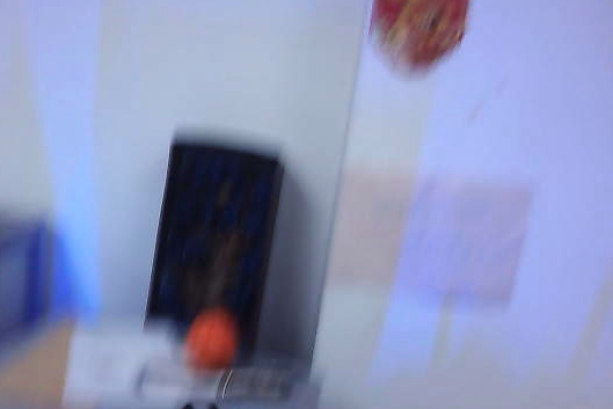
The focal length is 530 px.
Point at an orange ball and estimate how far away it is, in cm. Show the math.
Pixel: (212, 337)
Opposite edges: (187, 338), (238, 338)
Size in pixels = 238 − 187 = 51 px
Real size ≈ 7.3 cm
Depth = focal length × real size / size in pixels = 530 × 7.3 / 51 = 75.9 cm
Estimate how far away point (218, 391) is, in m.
0.69
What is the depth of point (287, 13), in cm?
100.2
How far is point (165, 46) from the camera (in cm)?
105.9
